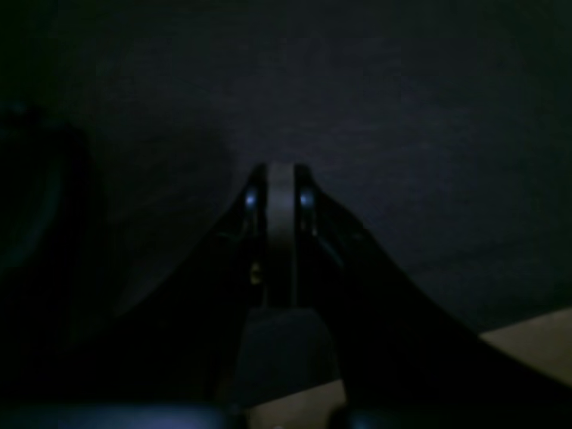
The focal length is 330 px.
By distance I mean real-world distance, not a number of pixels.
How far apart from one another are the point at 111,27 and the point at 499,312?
0.248 m

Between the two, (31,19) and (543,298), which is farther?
(543,298)

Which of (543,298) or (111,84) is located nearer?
(111,84)

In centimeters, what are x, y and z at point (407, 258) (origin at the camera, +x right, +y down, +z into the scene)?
(6.6, 2.4, 17.6)

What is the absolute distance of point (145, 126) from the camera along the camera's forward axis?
0.143 metres

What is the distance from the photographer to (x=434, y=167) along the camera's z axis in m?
0.166

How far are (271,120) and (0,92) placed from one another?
11.3cm

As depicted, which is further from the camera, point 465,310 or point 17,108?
point 465,310

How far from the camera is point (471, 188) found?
17.2cm

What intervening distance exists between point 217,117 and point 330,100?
0.053m

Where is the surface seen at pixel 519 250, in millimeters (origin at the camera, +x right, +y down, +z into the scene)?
(134, 21, 185)

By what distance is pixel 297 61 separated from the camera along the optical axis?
0.482 ft

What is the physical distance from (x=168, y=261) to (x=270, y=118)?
83mm

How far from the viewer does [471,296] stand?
187 millimetres

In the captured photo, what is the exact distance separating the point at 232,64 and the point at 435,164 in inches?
4.32

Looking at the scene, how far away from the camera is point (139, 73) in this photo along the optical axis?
0.139m

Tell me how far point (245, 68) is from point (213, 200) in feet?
0.199

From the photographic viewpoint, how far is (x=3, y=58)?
5.19 inches

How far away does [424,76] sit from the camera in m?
0.156

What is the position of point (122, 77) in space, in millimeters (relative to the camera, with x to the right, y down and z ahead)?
(-69, -58, 139)

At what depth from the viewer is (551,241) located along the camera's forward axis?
187mm
